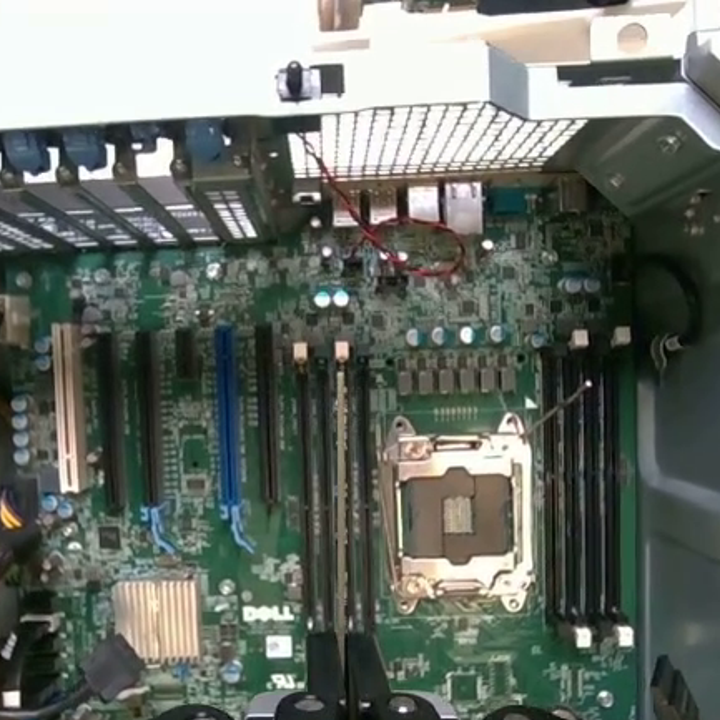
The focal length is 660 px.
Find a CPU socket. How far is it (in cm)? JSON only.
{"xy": [458, 511], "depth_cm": 33.7}
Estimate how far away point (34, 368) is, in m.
0.342
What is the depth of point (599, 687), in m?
0.339
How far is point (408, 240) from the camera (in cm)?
33.3
